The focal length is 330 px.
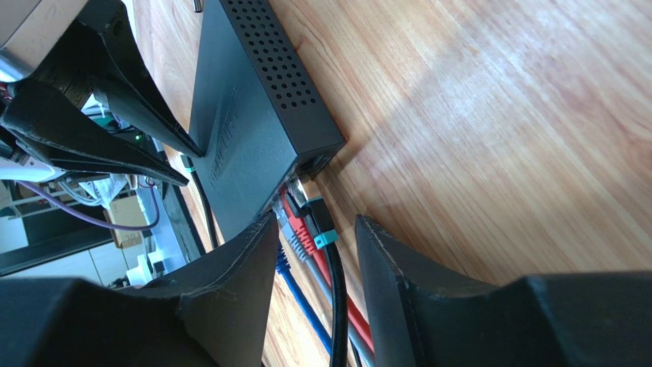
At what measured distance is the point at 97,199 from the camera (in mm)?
950

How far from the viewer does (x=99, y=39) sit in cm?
15.1

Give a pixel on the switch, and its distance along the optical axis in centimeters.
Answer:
(245, 114), 16.6 centimeters

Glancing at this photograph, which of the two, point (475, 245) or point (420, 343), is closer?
point (420, 343)

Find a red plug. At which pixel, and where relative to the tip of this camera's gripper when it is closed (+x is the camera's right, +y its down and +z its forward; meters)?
[303, 237], offset (-0.008, 0.010, 0.012)

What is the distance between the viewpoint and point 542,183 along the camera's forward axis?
8.6 cm

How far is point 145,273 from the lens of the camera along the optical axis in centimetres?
105.6

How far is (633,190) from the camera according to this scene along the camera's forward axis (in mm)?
71

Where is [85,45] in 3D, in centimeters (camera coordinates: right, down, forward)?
(-11.4, -6.6, 15.7)

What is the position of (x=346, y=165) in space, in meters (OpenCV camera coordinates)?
(0.011, -0.008, 0.151)

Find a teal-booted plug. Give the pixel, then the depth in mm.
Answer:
[319,223], 152 mm

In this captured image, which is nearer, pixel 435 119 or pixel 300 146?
pixel 435 119

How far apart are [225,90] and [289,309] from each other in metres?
0.171

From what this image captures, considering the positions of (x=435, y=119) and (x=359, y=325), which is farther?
(x=359, y=325)

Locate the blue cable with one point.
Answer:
[302, 302]

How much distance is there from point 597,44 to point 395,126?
6.1 centimetres

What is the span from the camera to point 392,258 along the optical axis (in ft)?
0.304

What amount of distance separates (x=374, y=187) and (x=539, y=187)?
64 mm

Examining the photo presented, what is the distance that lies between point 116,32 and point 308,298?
0.188 m

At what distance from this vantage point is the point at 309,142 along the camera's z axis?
0.139 meters

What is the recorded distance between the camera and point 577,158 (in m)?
0.078
